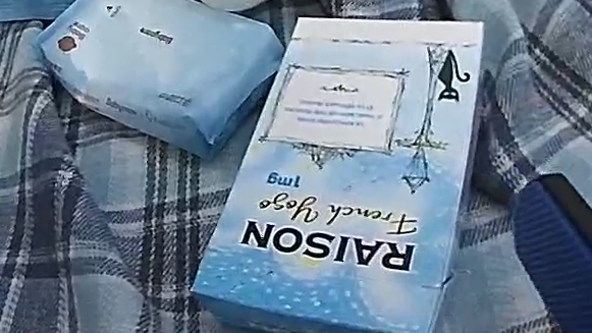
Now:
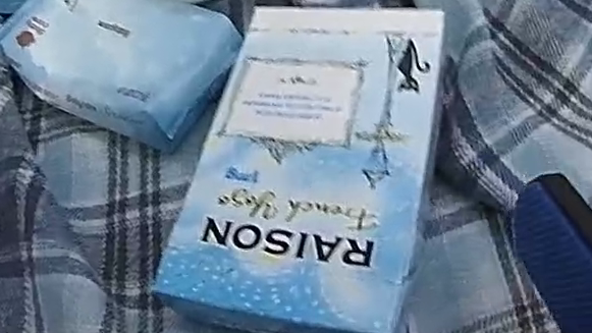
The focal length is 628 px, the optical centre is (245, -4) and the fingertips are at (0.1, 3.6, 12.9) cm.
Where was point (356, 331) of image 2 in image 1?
out of view
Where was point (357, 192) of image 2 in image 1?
[397, 197]
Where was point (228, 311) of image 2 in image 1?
[267, 313]
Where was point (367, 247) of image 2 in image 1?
[406, 251]
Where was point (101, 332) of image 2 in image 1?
out of view
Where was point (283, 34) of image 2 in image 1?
[325, 43]
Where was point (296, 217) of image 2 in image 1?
[336, 221]
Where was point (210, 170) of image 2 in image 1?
[252, 175]
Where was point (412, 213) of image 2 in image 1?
[450, 219]
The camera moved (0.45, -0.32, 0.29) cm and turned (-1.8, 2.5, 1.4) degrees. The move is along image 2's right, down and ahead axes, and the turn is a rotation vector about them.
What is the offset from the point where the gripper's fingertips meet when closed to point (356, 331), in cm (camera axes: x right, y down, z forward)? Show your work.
Match in image 1: out of view, so can't triangulate
Estimated depth ≈ 11.2 cm
Right of the camera ≈ 2.2 cm
Down from the camera ≈ 6.7 cm
From the fingertips = (right, down, depth) - fingertips = (2.2, 6.7, 11.2) - (0.1, 3.6, 12.9) = (2.1, 3.1, -1.7) cm
Between the fingers? no
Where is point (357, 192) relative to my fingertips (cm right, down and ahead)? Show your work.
Match in image 1: (397, 197)
Lens distortion: too large to triangulate
Estimated depth ≈ 13.4 cm
Right of the camera ≈ 2.5 cm
Down from the camera ≈ 4.4 cm
From the fingertips = (right, down, depth) - fingertips = (2.5, 4.4, 13.4) - (0.1, 3.6, 12.9) = (2.4, 0.8, 0.5) cm
Between the fingers? maybe
